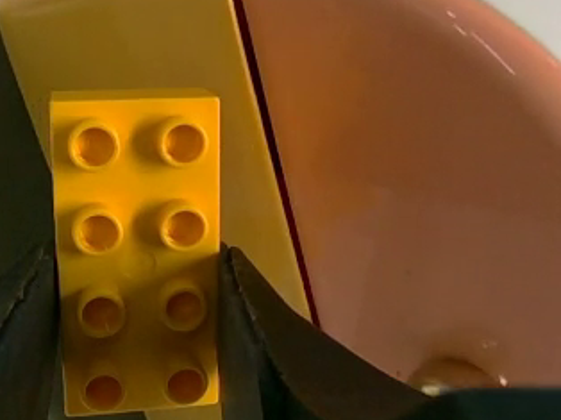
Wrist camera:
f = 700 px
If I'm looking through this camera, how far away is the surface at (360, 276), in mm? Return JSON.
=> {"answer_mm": 172}
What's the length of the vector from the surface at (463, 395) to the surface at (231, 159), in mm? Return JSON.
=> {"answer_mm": 137}
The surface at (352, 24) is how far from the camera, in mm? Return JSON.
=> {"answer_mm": 144}
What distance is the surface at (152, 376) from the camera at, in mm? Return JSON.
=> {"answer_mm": 140}
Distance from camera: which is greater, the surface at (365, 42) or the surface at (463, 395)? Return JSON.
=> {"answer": "surface at (365, 42)"}
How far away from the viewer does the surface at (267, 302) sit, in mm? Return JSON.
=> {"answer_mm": 111}
